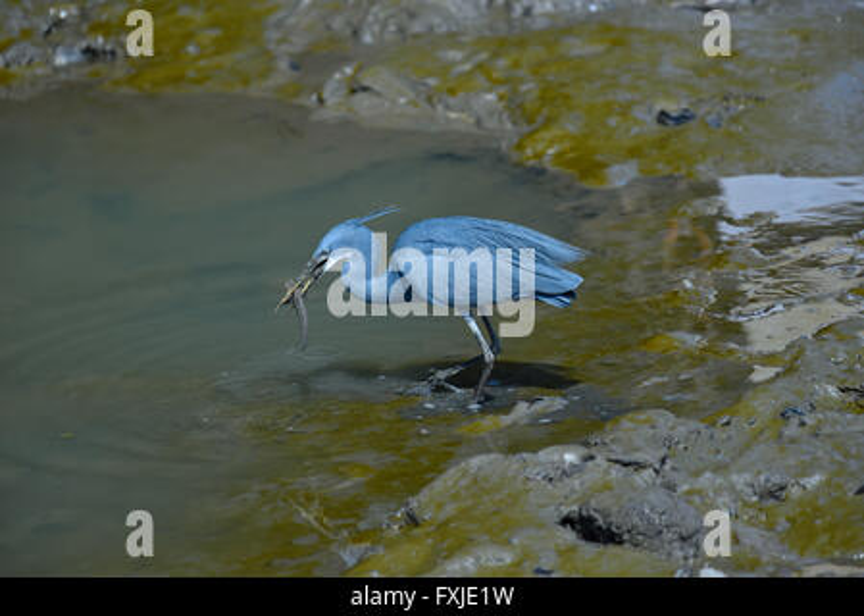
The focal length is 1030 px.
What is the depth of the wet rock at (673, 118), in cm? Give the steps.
Opposite edges: (655, 118), (696, 116)
True size ≈ 35.6 cm
Size in the image = √((696 − 655)² + (118 − 116)²) = 41 px
Depth = focal length × true size / size in the image = 1030 × 35.6 / 41 = 894.3 cm
